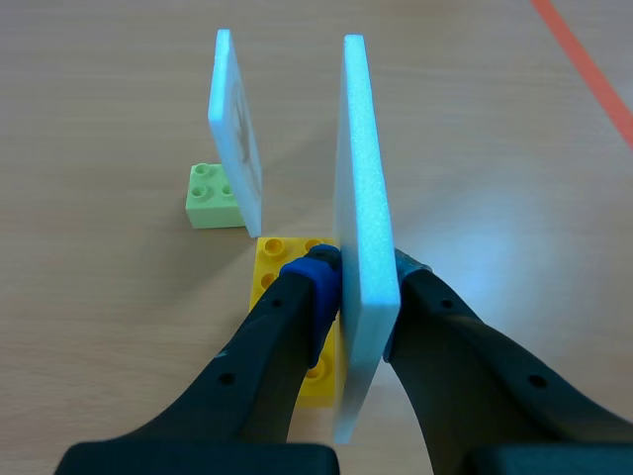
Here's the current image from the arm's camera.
The estimated distance from the green brick near column 214, row 194 to the yellow brick near column 264, row 265 is 2.0 inches.
Checking the yellow brick near column 264, row 265 against the spot at pixel column 160, row 261, the farther from the camera turns out to be the spot at pixel column 160, row 261.
Between the spot at pixel column 54, row 351 and the spot at pixel column 350, row 152, the greater distance from the camera belongs to the spot at pixel column 54, row 351.
Checking the spot at pixel column 267, row 104 against the green brick near column 214, row 194, the farther from the camera turns out to be the spot at pixel column 267, row 104.
Looking at the spot at pixel column 456, row 309 and the spot at pixel column 435, row 170, the one further back is the spot at pixel column 435, row 170.
A straight line from the spot at pixel column 435, row 137 to the spot at pixel column 160, row 261 would be 7.5 inches long.
Relative to the camera, the spot at pixel column 435, row 137 sits at a depth of 10.3 inches.
